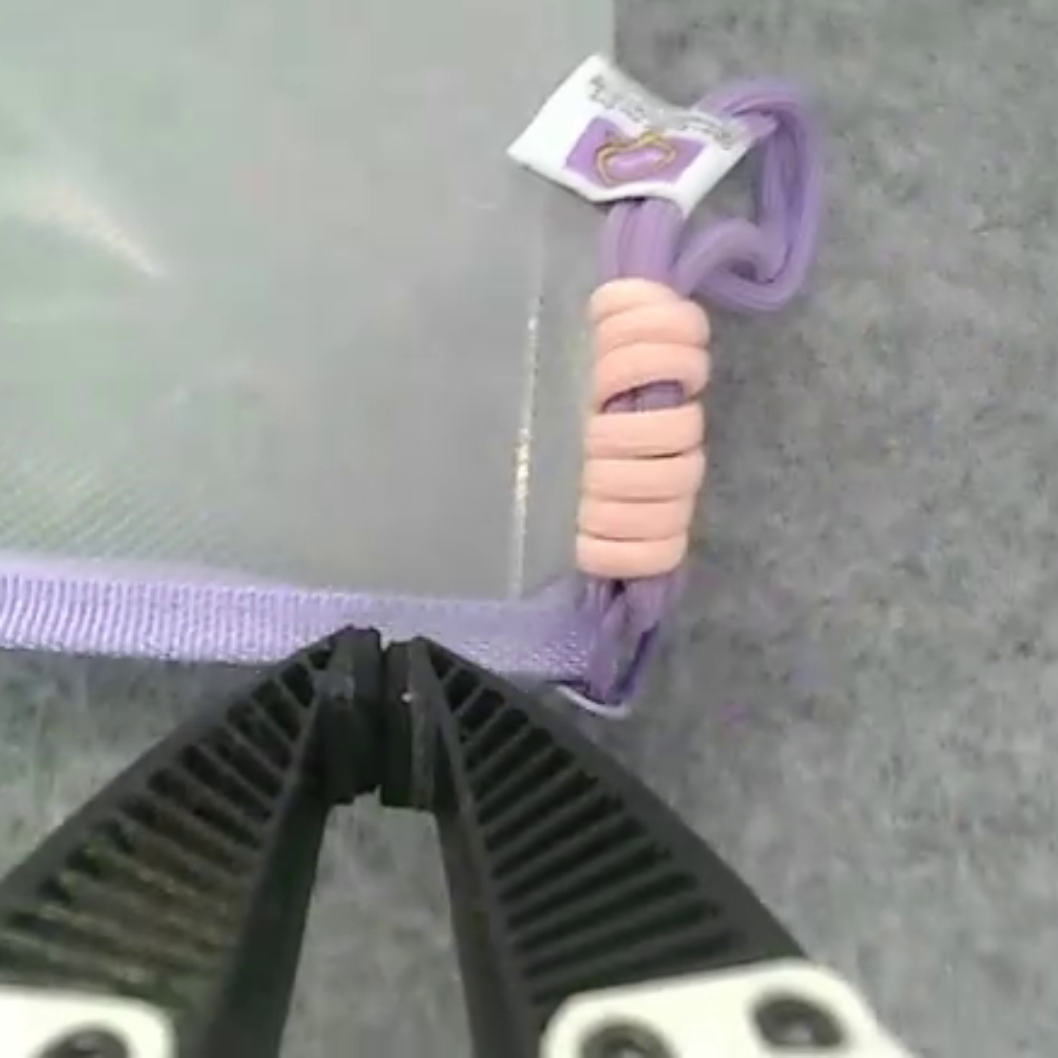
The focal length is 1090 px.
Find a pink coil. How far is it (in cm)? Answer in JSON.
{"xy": [645, 415], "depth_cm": 16.5}
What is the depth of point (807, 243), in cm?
21.7
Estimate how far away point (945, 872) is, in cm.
20.2
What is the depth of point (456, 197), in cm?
20.2
